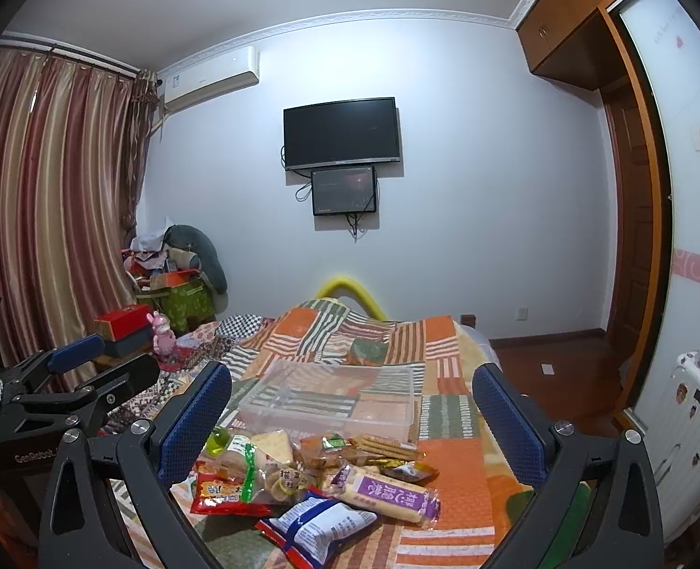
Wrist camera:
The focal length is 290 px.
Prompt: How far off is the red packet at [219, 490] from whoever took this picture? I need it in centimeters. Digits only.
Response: 24.1

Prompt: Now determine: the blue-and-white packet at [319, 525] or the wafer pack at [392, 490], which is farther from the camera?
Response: wafer pack

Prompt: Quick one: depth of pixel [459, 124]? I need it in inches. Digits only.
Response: 61.9

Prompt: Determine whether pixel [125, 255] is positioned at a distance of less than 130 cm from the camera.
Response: no

